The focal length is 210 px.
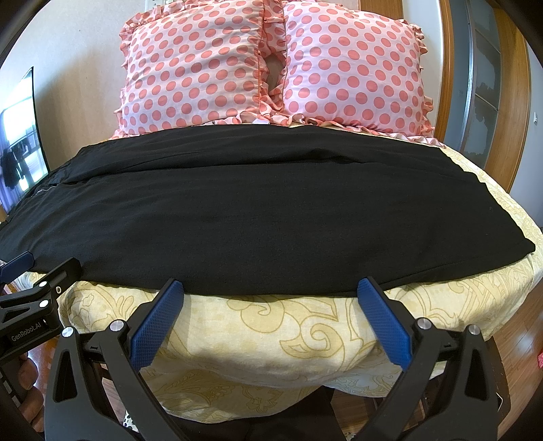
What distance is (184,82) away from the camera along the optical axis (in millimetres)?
398

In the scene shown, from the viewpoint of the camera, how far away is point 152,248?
0.132 m

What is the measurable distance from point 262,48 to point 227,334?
60.3cm

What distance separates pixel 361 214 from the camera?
15.6 centimetres

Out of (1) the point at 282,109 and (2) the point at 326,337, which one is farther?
(1) the point at 282,109

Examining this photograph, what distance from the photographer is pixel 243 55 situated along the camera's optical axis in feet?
1.266

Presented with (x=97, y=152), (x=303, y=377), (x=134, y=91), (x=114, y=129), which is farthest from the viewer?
(x=114, y=129)

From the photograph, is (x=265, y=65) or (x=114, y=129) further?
(x=114, y=129)

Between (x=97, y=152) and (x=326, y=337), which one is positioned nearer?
(x=326, y=337)

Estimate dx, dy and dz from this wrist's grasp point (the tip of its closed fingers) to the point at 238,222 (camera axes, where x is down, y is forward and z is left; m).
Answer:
(-0.035, 0.026, 0.025)

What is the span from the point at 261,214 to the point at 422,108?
546mm

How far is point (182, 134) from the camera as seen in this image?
13.44 inches

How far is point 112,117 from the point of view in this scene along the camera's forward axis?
1.766 feet

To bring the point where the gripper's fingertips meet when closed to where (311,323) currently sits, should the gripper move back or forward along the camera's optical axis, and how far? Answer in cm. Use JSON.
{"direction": "back", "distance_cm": 3.4}

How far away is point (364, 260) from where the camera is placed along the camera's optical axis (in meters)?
0.119

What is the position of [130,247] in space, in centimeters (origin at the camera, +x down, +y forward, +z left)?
(2.1, 13.2, 10.6)

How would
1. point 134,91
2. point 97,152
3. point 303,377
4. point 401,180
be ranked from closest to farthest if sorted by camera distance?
point 303,377 < point 401,180 < point 97,152 < point 134,91

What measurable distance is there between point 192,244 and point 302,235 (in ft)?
0.250

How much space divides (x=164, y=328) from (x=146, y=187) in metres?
0.176

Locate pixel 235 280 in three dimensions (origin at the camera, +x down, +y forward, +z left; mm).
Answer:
(34, 113, 20)

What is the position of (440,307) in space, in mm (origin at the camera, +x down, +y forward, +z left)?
(55, 91, -108)

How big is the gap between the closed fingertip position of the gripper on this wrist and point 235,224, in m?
0.049

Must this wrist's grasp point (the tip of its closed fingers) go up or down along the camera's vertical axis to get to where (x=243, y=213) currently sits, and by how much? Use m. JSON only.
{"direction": "up", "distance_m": 0.042}

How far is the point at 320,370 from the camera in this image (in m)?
0.082

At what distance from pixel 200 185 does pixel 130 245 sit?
92 millimetres

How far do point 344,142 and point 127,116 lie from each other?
558mm

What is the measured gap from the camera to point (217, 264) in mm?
122
